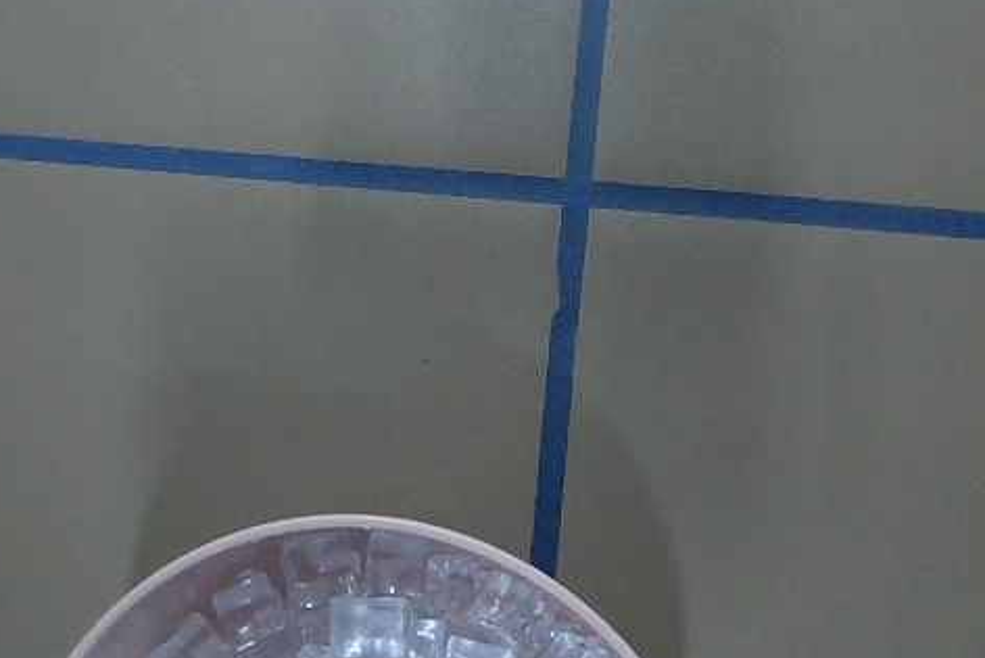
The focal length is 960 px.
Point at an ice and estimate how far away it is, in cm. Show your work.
Pixel: (370, 625)
Opposite edges: (330, 630), (410, 630)
Span in the image = 410 − 330 = 80 px
True span ≈ 2.5 cm
Depth = focal length × true span / span in the image = 960 × 2.5 / 80 = 30.0 cm
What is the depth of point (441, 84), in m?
0.374
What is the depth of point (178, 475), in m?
0.373
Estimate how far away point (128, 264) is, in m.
0.381
